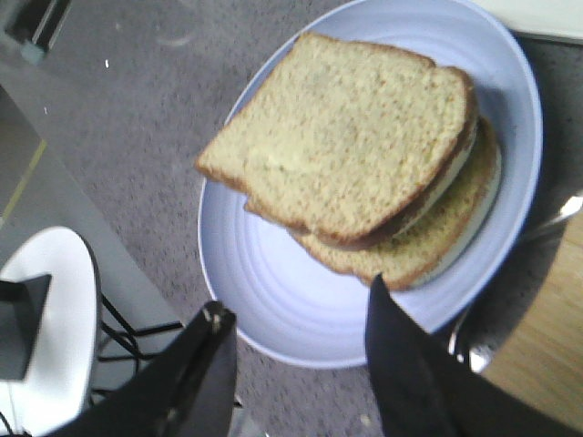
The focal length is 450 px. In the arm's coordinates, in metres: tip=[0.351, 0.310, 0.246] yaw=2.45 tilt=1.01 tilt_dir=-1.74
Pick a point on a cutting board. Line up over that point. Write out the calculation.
Cutting board: at (537, 366)
Spot straight below the gripper: (465, 371)
Offset right in the picture ≈ 0.030 m
Offset up in the picture ≈ -0.002 m
Picture right, in the arm's axes = (cos(yaw), sin(yaw)) = (cos(2.45), sin(2.45)) = (-0.770, 0.638)
Picture up, in the arm's axes = (-sin(yaw), cos(yaw)) = (-0.638, -0.770)
Move = offset right · picture right + offset up · picture up = 0.030 · (-0.770, 0.638) + (-0.002) · (-0.638, -0.770) = (-0.022, 0.021) m
Target = tip + move = (0.351, 0.310) + (-0.022, 0.021) = (0.329, 0.331) m
Distance to move = √((-0.022)² + 0.021²) = 0.030 m
Lined up before moving (within 0.02 m)? 0.030 ≥ 0.02, so no
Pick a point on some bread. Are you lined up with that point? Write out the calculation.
Bread: at (351, 127)
Spot straight below the gripper: (465, 371)
Offset right in the picture ≈ -0.014 m
Offset up in the picture ≈ 0.106 m
Picture right, in the arm's axes = (cos(yaw), sin(yaw)) = (cos(2.45), sin(2.45)) = (-0.770, 0.638)
Picture up, in the arm's axes = (-sin(yaw), cos(yaw)) = (-0.638, -0.770)
Move = offset right · picture right + offset up · picture up = -0.014 · (-0.770, 0.638) + 0.106 · (-0.638, -0.770) = (-0.057, -0.091) m
Target = tip + move = (0.351, 0.310) + (-0.057, -0.091) = (0.294, 0.219) m
Distance to move = √((-0.057)² + (-0.091)²) = 0.107 m
Lined up (within 0.02 m)? 0.107 ≥ 0.02, so no
